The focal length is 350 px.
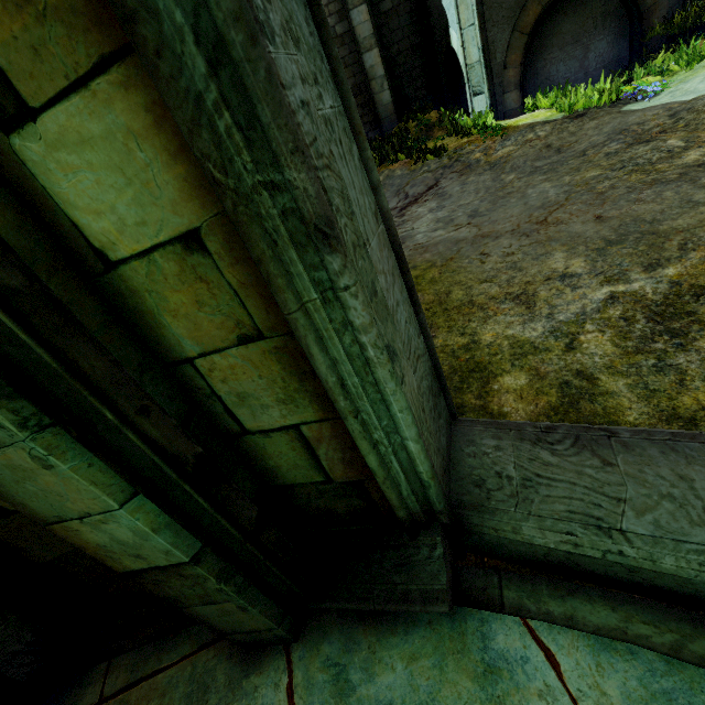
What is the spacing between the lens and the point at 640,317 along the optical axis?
273cm

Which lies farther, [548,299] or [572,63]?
[572,63]

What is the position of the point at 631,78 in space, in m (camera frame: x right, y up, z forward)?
(6.15, 6.03, 7.76)

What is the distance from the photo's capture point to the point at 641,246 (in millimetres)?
3318

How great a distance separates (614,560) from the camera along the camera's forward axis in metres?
1.43

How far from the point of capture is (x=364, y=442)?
1.32 metres

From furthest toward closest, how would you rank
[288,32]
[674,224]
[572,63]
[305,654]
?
1. [572,63]
2. [674,224]
3. [305,654]
4. [288,32]

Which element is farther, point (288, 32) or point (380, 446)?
point (380, 446)

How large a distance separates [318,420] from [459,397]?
1.73m

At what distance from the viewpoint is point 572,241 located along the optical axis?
12.5 ft

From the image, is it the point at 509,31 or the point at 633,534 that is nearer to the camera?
the point at 633,534

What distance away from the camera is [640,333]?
263cm

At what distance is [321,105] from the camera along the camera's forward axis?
103cm

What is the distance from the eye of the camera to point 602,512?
5.06 feet

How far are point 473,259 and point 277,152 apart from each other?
3.86 m

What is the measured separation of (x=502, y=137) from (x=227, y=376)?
8594 millimetres

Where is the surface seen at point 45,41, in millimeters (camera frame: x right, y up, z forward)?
(-658, 668, 756)

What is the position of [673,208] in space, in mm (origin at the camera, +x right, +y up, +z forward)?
(3240, 1450, 3557)

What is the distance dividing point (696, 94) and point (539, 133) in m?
2.23

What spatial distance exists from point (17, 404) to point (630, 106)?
940 centimetres

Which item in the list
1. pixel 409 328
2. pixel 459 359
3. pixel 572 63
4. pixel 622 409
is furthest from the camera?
pixel 572 63

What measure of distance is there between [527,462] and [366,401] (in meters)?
1.13

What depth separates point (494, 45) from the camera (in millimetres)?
8273
